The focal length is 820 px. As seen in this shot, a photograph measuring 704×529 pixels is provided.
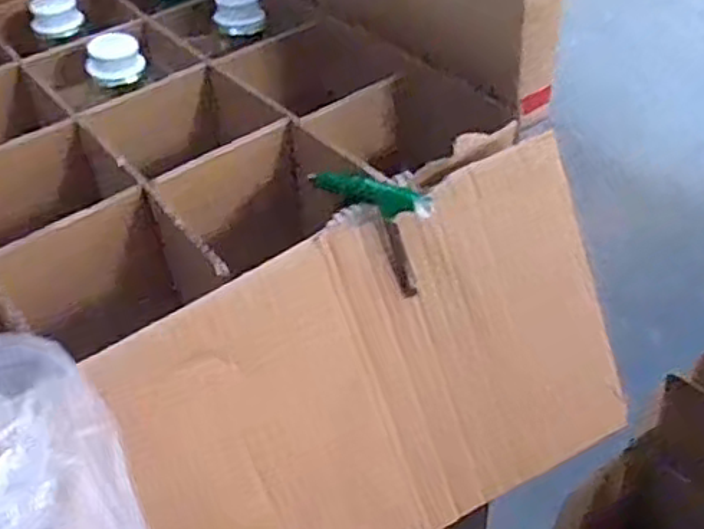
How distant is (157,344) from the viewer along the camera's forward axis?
43.0 cm

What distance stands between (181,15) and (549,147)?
0.347 meters

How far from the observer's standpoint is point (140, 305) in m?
0.558

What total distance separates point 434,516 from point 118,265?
268 millimetres

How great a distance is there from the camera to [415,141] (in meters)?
0.601

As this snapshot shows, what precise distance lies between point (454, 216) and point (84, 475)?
0.267 metres

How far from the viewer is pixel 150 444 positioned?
0.432 m

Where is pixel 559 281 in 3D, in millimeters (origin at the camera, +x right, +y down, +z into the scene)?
(137, 11, 542)

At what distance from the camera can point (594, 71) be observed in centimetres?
198.0

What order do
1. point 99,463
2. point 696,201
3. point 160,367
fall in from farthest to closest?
point 696,201, point 160,367, point 99,463

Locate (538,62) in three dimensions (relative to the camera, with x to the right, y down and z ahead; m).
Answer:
(0.330, -0.358, 1.458)

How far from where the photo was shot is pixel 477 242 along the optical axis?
518 mm

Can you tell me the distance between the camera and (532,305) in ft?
1.768

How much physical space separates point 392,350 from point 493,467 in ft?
0.394

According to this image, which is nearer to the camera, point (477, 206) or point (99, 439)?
point (99, 439)

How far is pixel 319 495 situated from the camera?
49.7cm

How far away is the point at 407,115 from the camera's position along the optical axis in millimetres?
604

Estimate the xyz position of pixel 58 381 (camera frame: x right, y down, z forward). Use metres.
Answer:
(-0.135, 0.054, 0.374)

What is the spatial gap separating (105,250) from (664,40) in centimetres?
170.5

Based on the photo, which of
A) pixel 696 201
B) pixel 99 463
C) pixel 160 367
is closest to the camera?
pixel 99 463

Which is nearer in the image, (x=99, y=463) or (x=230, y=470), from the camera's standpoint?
(x=99, y=463)

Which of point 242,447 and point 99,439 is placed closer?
point 99,439

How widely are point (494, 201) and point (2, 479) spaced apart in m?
0.318
